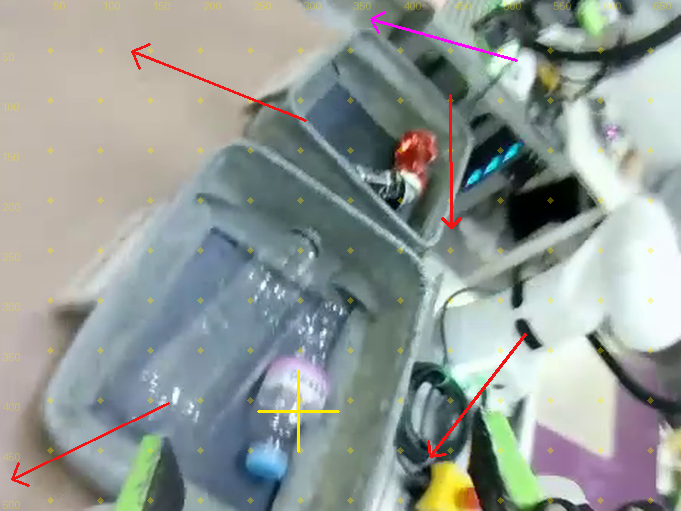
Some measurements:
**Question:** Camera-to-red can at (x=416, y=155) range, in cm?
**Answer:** Measured from the camera, the red can at (x=416, y=155) is 68.8 cm away.

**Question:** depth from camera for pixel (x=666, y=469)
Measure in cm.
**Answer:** The depth of pixel (x=666, y=469) is 107.3 cm.

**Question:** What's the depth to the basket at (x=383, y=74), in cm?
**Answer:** The camera sees the basket at (x=383, y=74) at a depth of 72.2 cm.

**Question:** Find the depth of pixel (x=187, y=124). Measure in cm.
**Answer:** The z-distance from the camera to pixel (x=187, y=124) is 52.5 cm.

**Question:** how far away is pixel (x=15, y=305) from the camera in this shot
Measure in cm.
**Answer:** Measured from the camera, pixel (x=15, y=305) is 34.0 cm away.

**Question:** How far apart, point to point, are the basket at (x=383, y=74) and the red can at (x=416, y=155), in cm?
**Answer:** The vector from the basket at (x=383, y=74) to the red can at (x=416, y=155) has a length of 13.3 cm.

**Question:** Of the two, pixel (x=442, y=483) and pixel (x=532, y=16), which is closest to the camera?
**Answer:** Of pixel (x=442, y=483) and pixel (x=532, y=16), the camera is closer to pixel (x=532, y=16).

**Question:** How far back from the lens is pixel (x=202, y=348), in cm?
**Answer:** Pixel (x=202, y=348) sits 42.3 cm from the camera.

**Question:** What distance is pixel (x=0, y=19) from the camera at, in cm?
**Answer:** Pixel (x=0, y=19) lies at roughly 42.4 cm from the camera.

